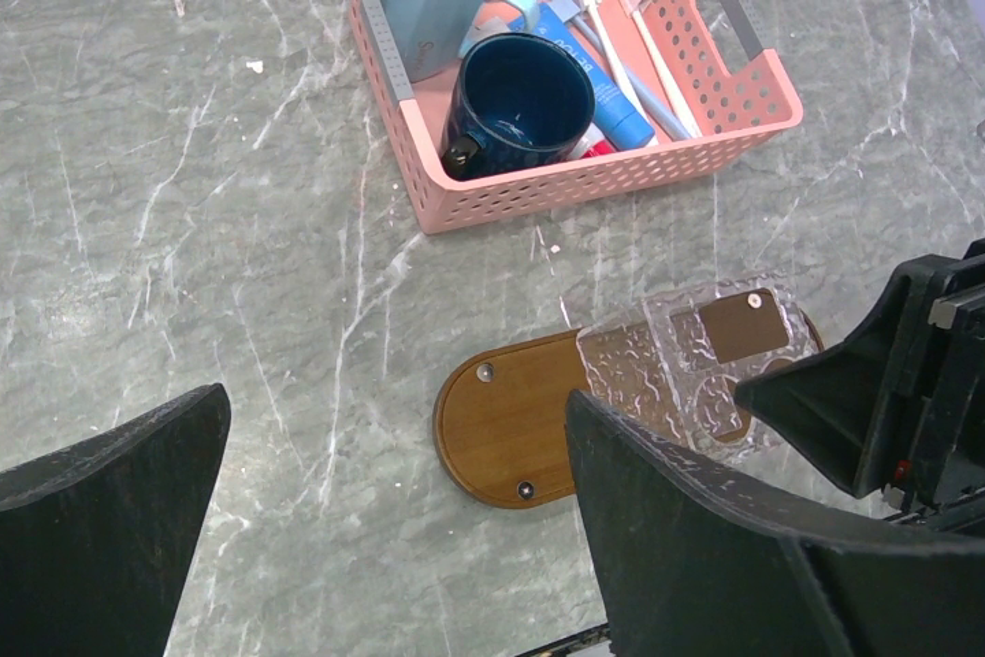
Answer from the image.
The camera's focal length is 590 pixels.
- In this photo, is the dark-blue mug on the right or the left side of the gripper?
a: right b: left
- a
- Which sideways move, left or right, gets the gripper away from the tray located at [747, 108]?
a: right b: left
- b
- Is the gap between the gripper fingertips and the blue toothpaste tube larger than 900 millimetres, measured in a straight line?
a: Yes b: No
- b
